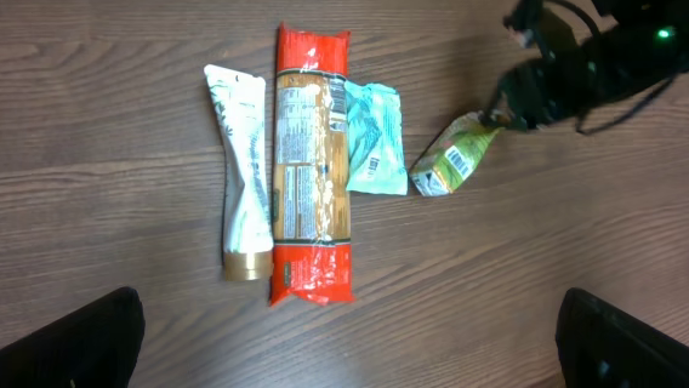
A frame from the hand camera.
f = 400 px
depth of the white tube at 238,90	39.9 centimetres
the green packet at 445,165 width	5.5 centimetres
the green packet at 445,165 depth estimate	44.7 centimetres
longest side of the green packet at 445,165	10.9 centimetres
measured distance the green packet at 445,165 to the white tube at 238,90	24.0 centimetres
